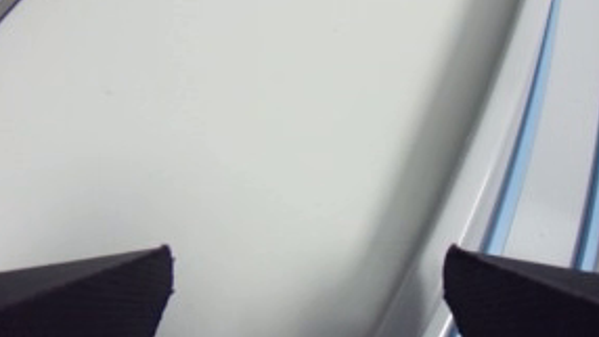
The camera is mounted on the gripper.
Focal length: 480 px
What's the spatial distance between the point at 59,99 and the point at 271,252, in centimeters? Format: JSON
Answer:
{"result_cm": 12.6}
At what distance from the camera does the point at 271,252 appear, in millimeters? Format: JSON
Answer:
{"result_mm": 173}
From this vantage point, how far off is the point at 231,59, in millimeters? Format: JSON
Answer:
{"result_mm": 206}
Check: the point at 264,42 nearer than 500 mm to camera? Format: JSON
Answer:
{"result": true}
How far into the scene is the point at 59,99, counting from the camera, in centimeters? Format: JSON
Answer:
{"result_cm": 20.6}
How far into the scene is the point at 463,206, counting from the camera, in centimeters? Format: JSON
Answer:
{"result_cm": 13.2}
